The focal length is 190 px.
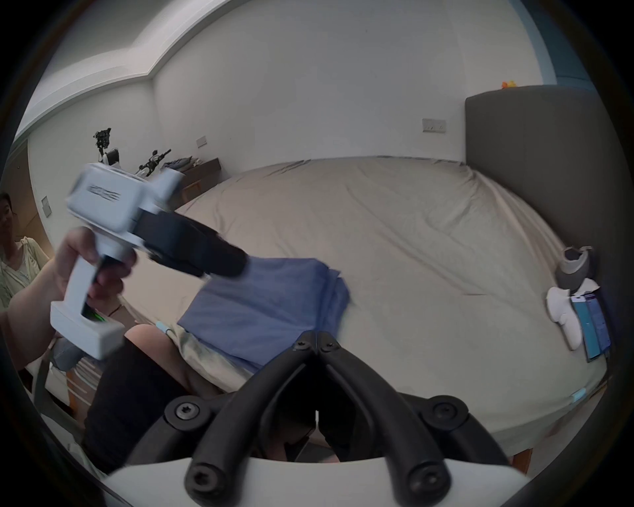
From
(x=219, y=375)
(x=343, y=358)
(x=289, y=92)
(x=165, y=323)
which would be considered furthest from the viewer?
(x=289, y=92)

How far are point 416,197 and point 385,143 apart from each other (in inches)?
34.62

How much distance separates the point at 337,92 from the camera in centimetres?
101.2

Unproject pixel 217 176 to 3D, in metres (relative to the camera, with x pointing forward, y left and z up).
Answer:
(1.780, 1.109, 0.865)

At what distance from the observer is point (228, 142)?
1.496m

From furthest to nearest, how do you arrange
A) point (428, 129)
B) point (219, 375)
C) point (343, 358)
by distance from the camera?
point (428, 129) > point (219, 375) > point (343, 358)

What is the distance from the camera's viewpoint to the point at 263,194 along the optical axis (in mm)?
827

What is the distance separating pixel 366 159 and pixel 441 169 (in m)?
0.518

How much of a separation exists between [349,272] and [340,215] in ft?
0.767

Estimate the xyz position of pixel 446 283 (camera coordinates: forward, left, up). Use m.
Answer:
(0.262, -0.217, -0.050)

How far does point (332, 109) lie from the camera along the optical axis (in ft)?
3.635

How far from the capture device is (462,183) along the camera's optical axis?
0.627 metres

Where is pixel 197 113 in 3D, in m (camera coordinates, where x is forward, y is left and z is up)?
(1.335, 1.251, 1.474)

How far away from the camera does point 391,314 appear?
24.6 centimetres

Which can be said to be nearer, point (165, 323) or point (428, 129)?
point (165, 323)

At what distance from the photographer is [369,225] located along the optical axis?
447 millimetres

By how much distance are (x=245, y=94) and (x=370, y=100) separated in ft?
3.465

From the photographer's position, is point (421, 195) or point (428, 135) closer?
point (421, 195)

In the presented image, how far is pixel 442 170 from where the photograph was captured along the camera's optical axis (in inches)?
31.97

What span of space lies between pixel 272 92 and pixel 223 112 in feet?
1.833

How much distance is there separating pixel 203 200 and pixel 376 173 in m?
1.065

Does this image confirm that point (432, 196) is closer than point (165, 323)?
No

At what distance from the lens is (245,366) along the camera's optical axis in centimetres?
20.7
